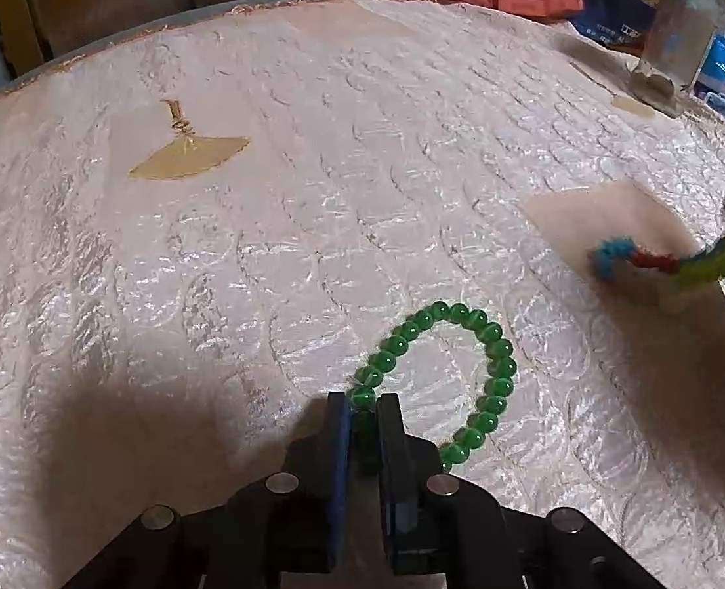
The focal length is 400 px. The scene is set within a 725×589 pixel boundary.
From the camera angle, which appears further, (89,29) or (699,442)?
(89,29)

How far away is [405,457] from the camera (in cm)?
8.7

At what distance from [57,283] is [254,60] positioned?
241 mm

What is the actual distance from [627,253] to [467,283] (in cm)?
8.8

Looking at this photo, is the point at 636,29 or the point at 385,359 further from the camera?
the point at 636,29

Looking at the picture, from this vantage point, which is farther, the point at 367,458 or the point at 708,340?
the point at 708,340

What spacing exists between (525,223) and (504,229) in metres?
0.013

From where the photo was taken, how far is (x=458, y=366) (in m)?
0.138

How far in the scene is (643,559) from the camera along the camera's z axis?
93 millimetres

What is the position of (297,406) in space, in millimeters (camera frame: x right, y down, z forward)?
(-21, 37, 127)

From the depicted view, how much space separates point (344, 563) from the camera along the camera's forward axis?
0.323ft

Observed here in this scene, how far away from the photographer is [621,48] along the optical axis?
0.418 meters

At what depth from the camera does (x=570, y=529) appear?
0.060 meters

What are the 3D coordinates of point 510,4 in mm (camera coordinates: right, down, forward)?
(193, -384, 406)

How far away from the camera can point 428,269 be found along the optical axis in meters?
0.163

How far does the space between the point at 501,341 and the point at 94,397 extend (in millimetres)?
155

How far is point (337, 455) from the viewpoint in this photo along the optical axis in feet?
0.293

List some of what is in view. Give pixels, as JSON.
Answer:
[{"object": "green bead bracelet", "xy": [495, 368]}, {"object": "multicoloured bracelet", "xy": [660, 262]}]
